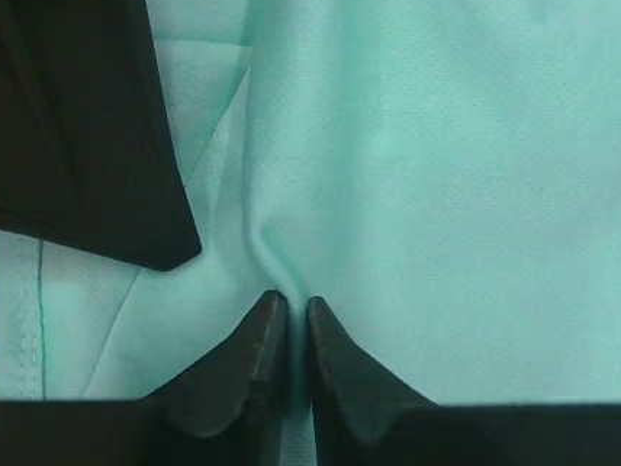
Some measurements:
Estimate how far pixel (x=438, y=113) lies from pixel (x=41, y=140) in the physical scene.
A) 5.6 cm
B) 16.7 cm
C) 9.7 cm

C)

Looking at this photo, what's the depth of pixel (x=324, y=308)?
A) 6.7 cm
B) 12.9 cm

B)

From this vantage point, how far off is pixel (x=100, y=23)?
A) 19.2 cm
B) 10.7 cm
C) 5.9 cm

B)

Can you tell how far pixel (x=263, y=173) is from the camera?
A) 8.3 cm
B) 14.4 cm
C) 4.7 cm

B)

